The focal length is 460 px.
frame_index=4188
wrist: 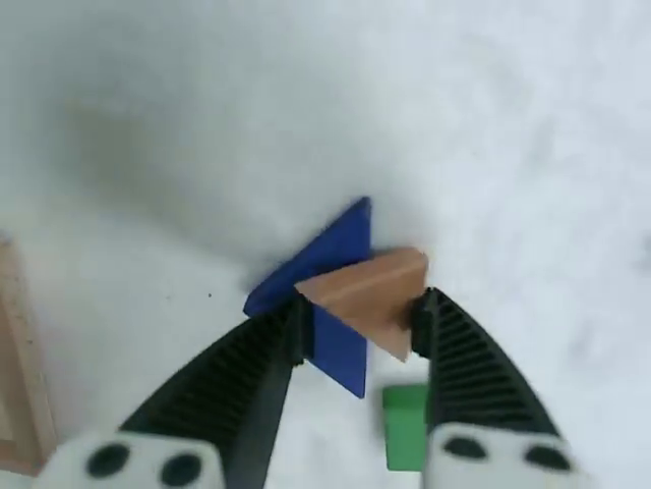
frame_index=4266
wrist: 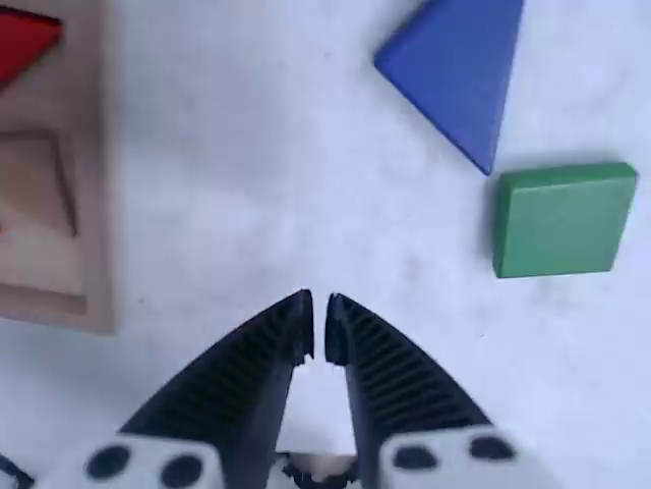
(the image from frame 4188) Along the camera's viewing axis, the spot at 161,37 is eight centimetres out.
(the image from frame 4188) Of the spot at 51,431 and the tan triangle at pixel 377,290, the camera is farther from the spot at 51,431.
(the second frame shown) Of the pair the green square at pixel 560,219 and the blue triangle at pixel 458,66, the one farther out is the green square.
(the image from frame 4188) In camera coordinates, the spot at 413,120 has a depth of nine centimetres.
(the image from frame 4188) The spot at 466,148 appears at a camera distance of nine centimetres.
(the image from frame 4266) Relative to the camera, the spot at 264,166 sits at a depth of fourteen centimetres.
